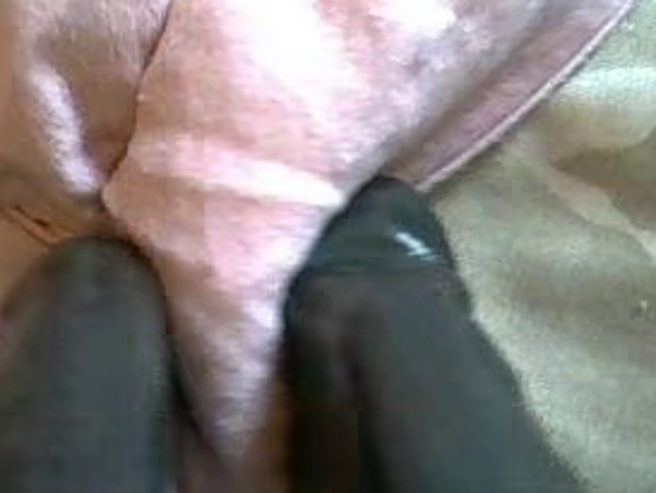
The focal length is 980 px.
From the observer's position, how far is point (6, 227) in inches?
3.64

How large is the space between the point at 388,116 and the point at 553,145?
0.109 ft

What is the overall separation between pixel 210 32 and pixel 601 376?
52 mm

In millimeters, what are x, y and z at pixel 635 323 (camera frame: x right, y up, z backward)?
(31, -8, -103)

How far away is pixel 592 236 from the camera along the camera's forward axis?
110mm

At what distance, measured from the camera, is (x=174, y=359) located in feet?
0.235

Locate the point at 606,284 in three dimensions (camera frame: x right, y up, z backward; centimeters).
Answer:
(2.9, -0.4, -10.7)

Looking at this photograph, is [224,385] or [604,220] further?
[604,220]

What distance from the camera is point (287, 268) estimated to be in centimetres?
7.4

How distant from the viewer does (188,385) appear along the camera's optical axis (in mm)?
73

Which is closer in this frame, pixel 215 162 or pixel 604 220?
pixel 215 162

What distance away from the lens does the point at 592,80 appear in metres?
0.109

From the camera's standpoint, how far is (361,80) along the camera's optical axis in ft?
0.265

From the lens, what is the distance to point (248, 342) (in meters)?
0.073

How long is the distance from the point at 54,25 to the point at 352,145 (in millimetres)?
27

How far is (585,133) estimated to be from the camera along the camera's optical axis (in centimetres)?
11.0

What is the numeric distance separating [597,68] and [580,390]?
1.38 inches

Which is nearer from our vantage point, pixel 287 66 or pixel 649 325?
pixel 287 66

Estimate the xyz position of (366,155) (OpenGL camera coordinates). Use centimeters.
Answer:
(0.3, 0.7, -8.1)
